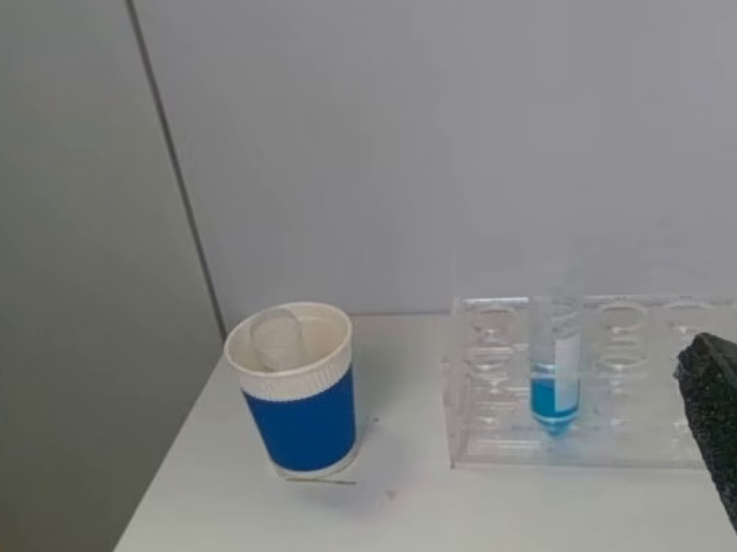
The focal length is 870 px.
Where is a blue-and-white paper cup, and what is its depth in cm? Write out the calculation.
Position in the image: (298, 397)
Endpoints: (243, 393), (352, 388)
Size in pixels = √((352 − 243)² + (393 − 388)²) = 109 px
True size ≈ 6.6 cm
Depth = focal length × true size ÷ size in pixels = 870 × 6.6 ÷ 109 = 52.7 cm
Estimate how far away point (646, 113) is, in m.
0.56
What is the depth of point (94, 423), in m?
0.93
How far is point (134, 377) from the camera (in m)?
0.87
